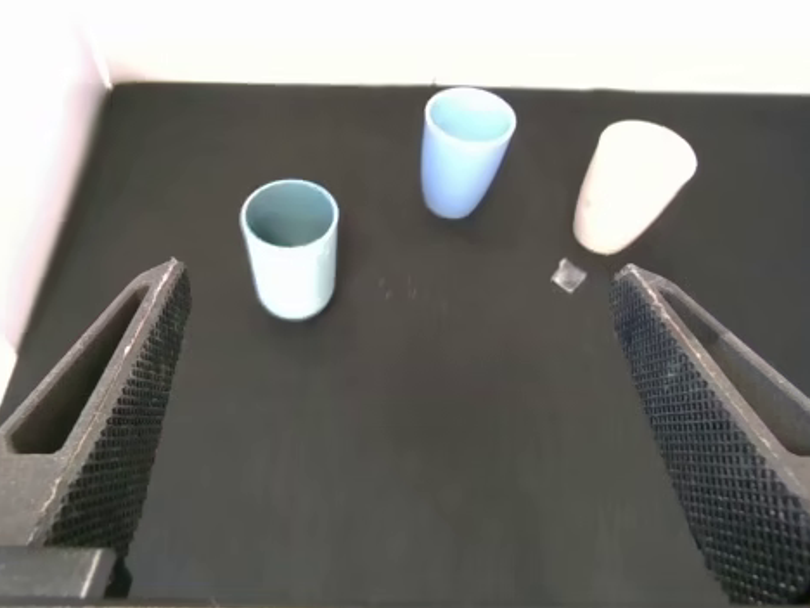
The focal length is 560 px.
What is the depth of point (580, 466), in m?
0.408
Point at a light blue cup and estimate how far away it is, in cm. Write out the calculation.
Pixel: (468, 115)
Endpoints: (463, 216), (471, 89)
Size in the image = sqrt((471 - 463)**2 + (216 - 89)**2) = 127 px
Actual size ~ 11.5 cm
Distance from the camera = focal length * actual size / size in the image = 560 * 11.5 / 127 = 50.7 cm
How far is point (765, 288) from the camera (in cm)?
50.9
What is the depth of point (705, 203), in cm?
56.8
